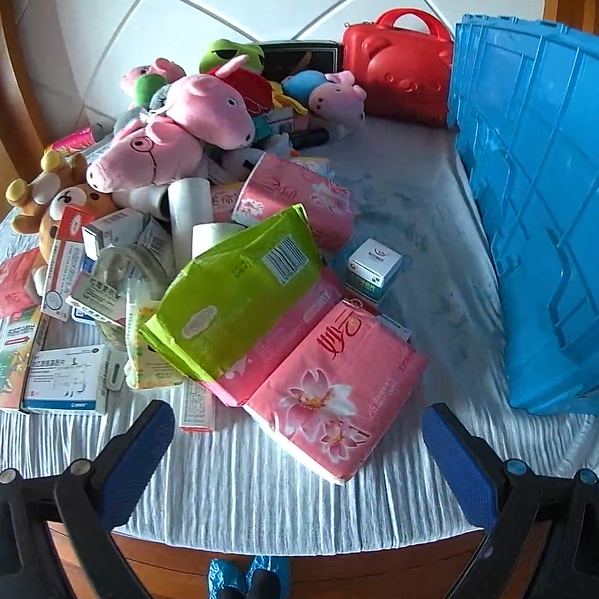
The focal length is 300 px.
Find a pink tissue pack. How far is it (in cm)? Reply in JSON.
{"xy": [335, 396], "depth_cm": 19.5}
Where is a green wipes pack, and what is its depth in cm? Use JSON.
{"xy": [246, 301], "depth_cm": 21.0}
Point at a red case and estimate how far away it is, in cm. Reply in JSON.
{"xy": [403, 72], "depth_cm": 43.1}
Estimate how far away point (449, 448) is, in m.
0.083
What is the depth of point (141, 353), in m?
0.208
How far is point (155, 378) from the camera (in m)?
0.220
